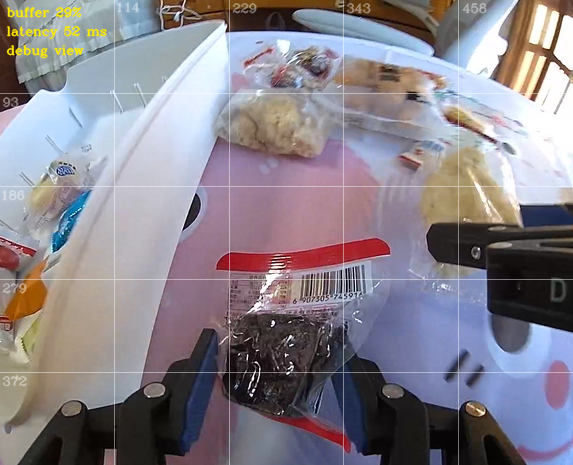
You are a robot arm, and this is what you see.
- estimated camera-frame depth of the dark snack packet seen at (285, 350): 10.5 cm.
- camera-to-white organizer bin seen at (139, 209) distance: 12.8 cm.
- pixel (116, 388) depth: 10.8 cm.
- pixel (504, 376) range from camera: 12.0 cm.
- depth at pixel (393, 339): 14.1 cm.
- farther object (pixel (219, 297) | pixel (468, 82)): Pixel (468, 82).
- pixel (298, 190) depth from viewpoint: 20.0 cm.
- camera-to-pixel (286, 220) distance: 18.7 cm.
